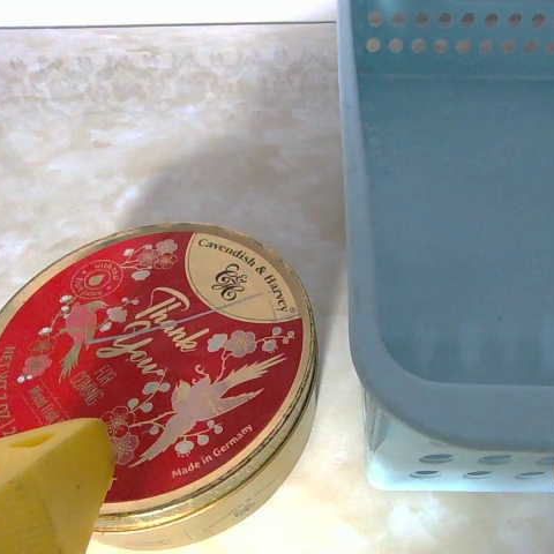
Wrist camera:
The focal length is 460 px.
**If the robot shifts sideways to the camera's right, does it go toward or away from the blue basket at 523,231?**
Toward.

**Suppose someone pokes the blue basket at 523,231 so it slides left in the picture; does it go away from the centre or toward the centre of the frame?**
Toward the centre.

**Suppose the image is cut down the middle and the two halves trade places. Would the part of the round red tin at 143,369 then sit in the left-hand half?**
No.

